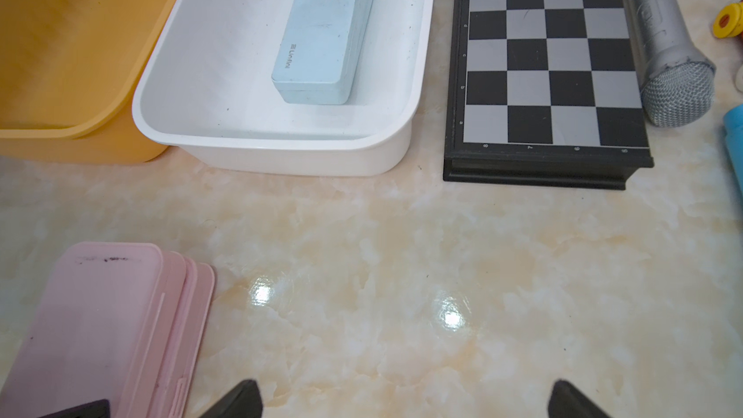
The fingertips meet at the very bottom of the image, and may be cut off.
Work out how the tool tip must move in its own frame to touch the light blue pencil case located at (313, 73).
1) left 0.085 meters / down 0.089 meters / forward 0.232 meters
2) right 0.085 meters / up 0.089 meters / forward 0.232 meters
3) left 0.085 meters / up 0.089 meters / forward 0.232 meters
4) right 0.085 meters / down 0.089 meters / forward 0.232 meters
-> 3)
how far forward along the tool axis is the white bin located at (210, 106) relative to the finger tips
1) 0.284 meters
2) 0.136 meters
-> 1)
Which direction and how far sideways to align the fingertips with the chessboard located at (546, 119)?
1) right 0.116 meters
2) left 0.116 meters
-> 1)
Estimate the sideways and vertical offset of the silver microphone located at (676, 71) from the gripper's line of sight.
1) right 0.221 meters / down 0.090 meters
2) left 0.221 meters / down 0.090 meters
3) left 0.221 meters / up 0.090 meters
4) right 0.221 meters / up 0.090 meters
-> 4)
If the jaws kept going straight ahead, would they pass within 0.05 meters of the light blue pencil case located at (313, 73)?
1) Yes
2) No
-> 2)
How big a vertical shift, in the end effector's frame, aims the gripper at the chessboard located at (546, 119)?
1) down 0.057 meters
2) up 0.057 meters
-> 2)
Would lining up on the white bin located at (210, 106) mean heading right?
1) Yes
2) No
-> 2)
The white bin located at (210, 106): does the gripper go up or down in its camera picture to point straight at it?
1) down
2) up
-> 2)
